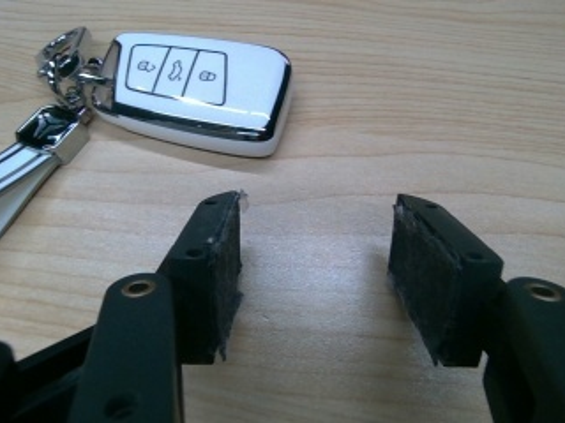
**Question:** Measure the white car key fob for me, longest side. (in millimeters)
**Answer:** The actual length of the white car key fob is close to 66 mm.

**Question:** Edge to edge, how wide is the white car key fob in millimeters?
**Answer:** The breadth of the white car key fob is about 37 mm.

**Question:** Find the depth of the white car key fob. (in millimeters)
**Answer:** The range from the camera to the white car key fob is 122 mm.

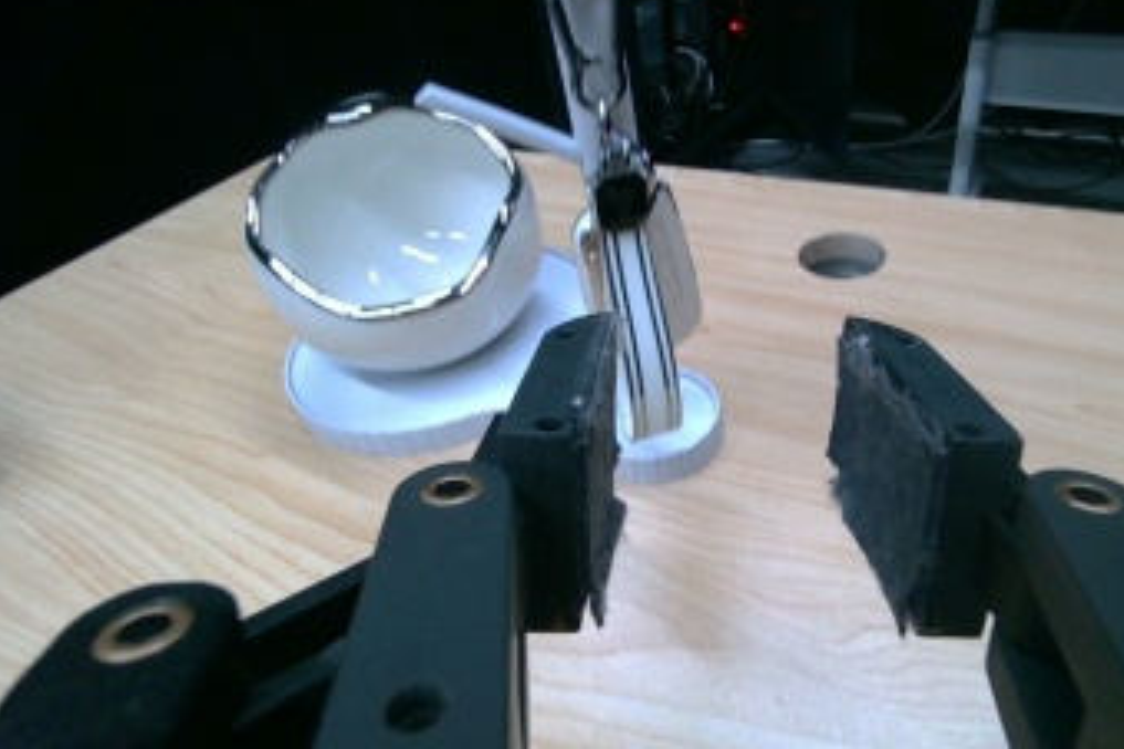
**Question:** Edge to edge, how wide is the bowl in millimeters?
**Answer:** The breadth of the bowl is about 126 mm.

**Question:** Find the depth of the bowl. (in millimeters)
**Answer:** The range from the camera to the bowl is 387 mm.

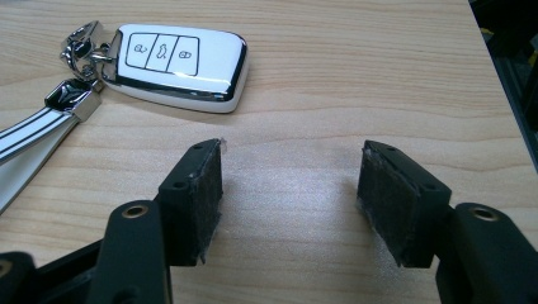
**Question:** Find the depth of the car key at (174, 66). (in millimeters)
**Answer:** The range from the camera to the car key at (174, 66) is 120 mm.

